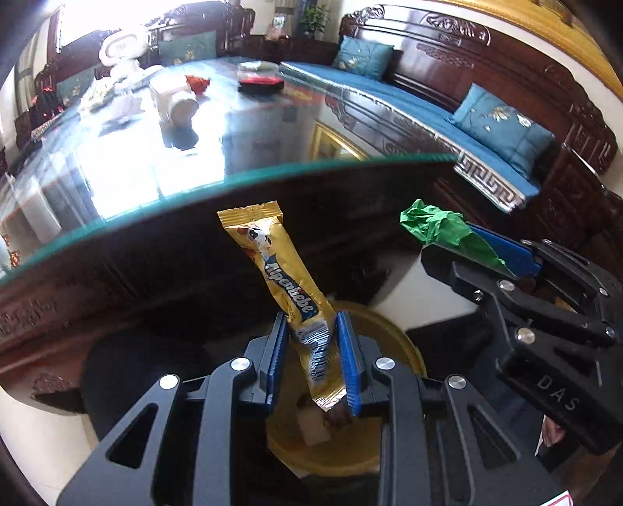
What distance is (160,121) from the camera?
243mm

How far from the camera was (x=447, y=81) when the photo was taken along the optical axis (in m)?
0.93

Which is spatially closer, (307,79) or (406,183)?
(406,183)

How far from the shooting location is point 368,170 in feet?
0.77

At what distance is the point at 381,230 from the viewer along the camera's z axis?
37.8 cm

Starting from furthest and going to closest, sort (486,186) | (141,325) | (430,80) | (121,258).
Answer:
(430,80) → (486,186) → (141,325) → (121,258)

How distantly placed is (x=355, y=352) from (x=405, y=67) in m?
1.76

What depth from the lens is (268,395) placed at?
0.07 meters

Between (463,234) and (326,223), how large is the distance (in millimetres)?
203

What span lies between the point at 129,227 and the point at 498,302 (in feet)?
0.74

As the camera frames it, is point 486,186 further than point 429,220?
Yes

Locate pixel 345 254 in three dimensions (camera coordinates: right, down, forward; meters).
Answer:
(0.051, -0.008, 0.370)

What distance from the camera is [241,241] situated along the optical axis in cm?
11.9

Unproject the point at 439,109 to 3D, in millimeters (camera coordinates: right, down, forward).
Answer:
(726, -863, 1028)

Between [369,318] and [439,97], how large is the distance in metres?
1.39

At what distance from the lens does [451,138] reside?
2.177 ft

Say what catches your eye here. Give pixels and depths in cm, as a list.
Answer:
- yellow bin (392, 338): 38.7 cm

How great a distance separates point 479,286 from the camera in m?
0.08
